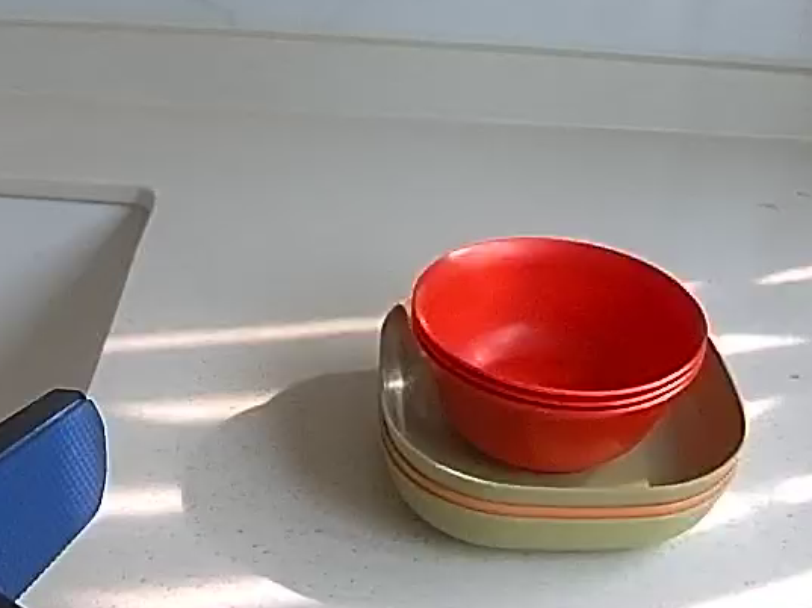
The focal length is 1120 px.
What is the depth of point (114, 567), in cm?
36.3
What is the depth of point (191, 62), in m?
0.654
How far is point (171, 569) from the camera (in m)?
0.367
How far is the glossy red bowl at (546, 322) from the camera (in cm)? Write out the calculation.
Actual size ≈ 10.5 cm
Opposite edges: (411, 311), (706, 335)
Size in pixels = √((706 − 411)² + (335 − 311)²) = 296 px
Depth = focal length × actual size ÷ size in pixels = 1120 × 10.5 ÷ 296 = 39.7 cm
